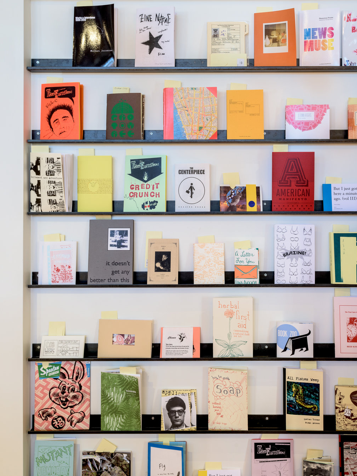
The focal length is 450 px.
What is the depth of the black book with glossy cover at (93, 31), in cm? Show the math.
Endpoints: (93, 5), (93, 66)
True size: about 30.7 cm
Size in pixels = 66 - 5 = 61 px
Distance from the camera = focal length * true size / size in pixels = 450 * 30.7 / 61 = 226.5 cm
